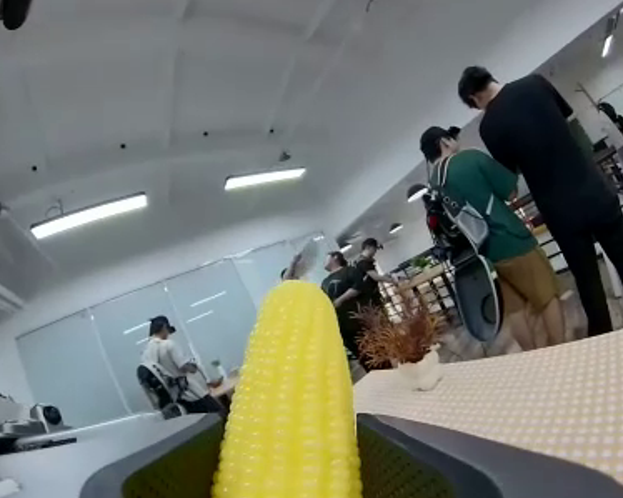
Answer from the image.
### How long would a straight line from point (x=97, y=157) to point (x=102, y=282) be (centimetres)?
In the real scene, point (x=97, y=157) and point (x=102, y=282) are separated by 150.6 centimetres, point to point.

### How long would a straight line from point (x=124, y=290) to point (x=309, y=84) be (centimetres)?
In the real scene, point (x=124, y=290) and point (x=309, y=84) are separated by 352.8 centimetres, point to point.

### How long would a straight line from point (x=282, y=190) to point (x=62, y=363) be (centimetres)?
In the real scene, point (x=282, y=190) and point (x=62, y=363) are separated by 419.5 centimetres, point to point.

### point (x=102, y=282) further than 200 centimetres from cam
yes

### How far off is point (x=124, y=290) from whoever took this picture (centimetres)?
The depth of point (x=124, y=290) is 262.7 centimetres.

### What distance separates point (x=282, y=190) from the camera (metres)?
Point (x=282, y=190) is at a depth of 4.536 metres.

